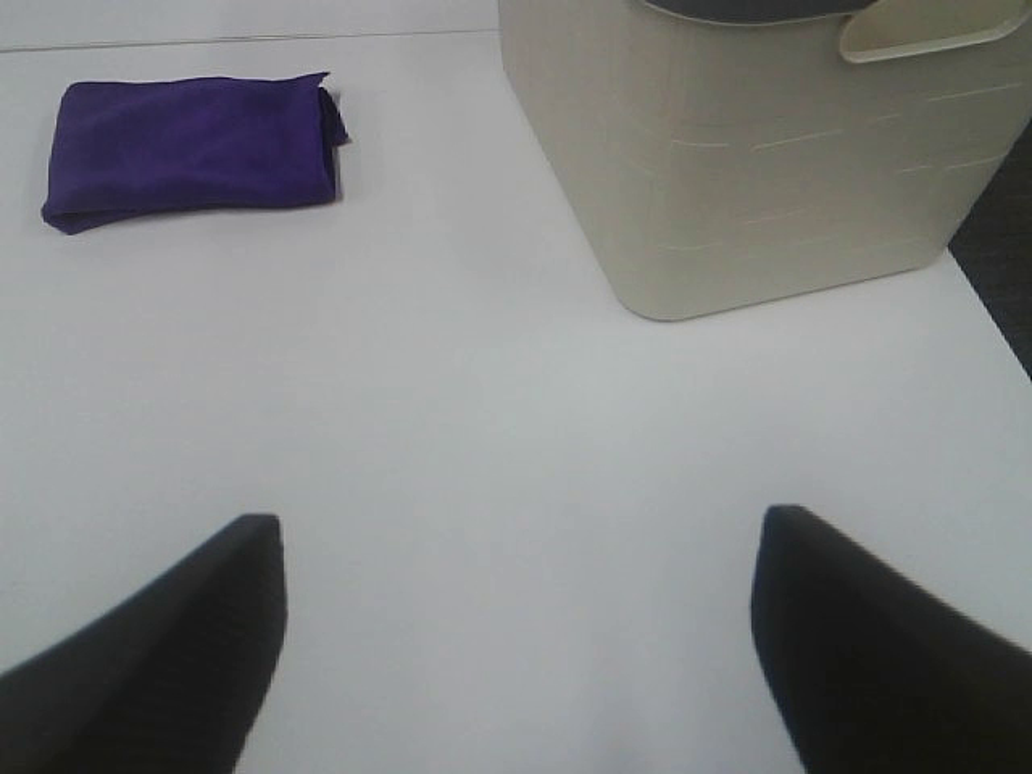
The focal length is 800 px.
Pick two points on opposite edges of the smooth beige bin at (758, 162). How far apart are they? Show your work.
Actual size ≈ 25.5 cm
Edges: (549, 160), (1003, 160)
Size in the image = 1003 − 549 = 454 px
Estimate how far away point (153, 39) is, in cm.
65.1
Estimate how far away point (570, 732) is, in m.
0.321
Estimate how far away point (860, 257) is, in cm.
45.2
